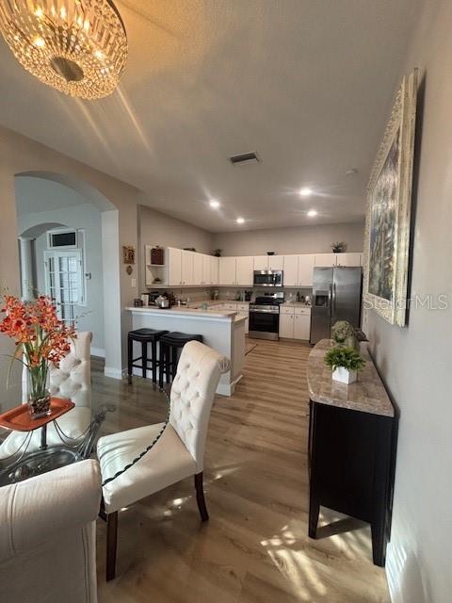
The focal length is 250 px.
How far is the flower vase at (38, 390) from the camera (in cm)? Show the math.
Edges: (38, 365), (40, 418)
True span ≈ 29.3 cm
Span in the image = √((40 − 38)² + (418 − 365)²) = 53 px
Distance from the camera = focal length × true span / span in the image = 250 × 29.3 / 53 = 138.2 cm
